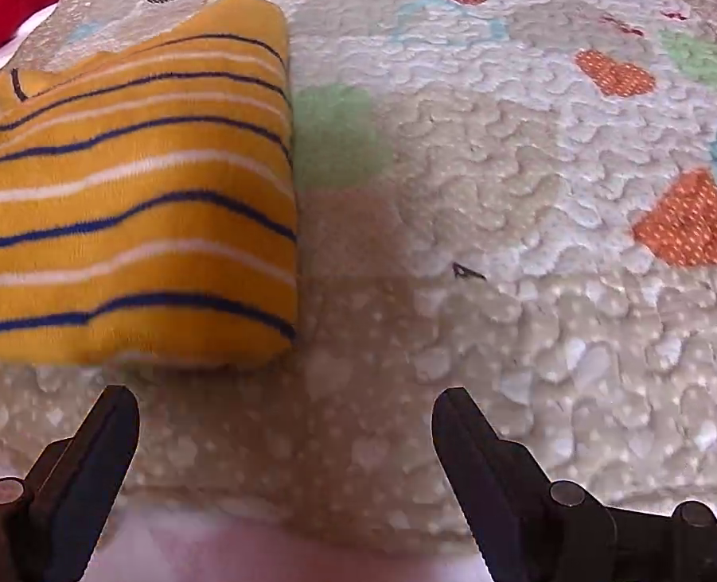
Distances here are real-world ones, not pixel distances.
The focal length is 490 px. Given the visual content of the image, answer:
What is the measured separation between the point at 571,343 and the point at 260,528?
127mm

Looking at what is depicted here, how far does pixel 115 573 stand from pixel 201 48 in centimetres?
24.8

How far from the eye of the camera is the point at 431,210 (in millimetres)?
216

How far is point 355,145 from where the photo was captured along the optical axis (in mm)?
248

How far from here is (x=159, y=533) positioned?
0.147 meters

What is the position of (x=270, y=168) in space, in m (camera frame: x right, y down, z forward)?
(-0.035, -0.050, 0.192)

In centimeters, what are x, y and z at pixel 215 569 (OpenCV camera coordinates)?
(-4.5, 9.6, 14.2)

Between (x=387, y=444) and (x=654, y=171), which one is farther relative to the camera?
(x=654, y=171)

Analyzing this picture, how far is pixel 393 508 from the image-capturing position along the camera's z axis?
5.75 inches

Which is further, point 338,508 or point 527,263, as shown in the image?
point 527,263

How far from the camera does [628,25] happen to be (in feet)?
1.025

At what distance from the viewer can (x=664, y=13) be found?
12.75 inches

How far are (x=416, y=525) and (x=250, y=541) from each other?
0.055 metres

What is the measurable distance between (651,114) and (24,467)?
371 millimetres

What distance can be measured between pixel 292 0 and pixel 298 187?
0.270 m

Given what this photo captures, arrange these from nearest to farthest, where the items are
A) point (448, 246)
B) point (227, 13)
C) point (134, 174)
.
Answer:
point (134, 174)
point (448, 246)
point (227, 13)

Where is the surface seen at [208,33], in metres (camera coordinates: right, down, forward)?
(-0.079, -0.143, 0.235)

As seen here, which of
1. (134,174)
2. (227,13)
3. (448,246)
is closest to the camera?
(134,174)

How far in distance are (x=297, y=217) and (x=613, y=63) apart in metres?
0.254

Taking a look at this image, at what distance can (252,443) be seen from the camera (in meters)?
0.161

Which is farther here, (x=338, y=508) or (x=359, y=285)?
(x=359, y=285)

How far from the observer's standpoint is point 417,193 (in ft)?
0.731

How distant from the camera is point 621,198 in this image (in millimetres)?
210
